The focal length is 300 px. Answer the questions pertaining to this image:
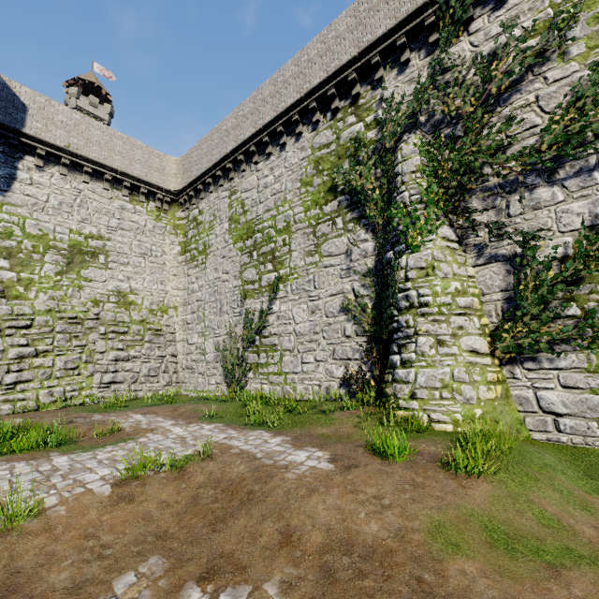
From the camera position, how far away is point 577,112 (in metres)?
7.30

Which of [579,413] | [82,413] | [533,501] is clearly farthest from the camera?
[82,413]

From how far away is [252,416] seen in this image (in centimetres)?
1037

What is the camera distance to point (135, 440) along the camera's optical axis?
8188mm

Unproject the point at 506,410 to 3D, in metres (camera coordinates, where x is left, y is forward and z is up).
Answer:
(-5.18, 7.48, -2.77)

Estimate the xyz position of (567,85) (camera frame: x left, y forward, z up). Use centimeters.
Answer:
(-696, 777, 555)

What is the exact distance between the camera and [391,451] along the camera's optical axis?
588 cm

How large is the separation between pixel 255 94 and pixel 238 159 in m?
3.39

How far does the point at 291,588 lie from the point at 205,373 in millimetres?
14362

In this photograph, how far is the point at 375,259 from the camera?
10.7 m

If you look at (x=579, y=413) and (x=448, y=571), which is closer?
(x=448, y=571)

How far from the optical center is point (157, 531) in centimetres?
451

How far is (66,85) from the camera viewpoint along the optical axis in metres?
53.7

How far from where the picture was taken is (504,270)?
26.9 ft

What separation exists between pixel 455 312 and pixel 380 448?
14.1ft

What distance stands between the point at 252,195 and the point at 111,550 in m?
14.7

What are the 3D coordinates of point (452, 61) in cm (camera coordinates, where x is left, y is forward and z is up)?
(-499, 977, 777)

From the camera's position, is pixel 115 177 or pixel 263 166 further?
pixel 115 177

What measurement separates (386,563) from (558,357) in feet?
22.1

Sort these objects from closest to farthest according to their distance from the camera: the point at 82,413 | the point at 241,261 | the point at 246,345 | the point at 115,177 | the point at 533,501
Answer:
the point at 533,501 → the point at 82,413 → the point at 246,345 → the point at 241,261 → the point at 115,177

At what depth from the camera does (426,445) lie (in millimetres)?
6438

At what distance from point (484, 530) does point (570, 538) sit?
3.95 ft
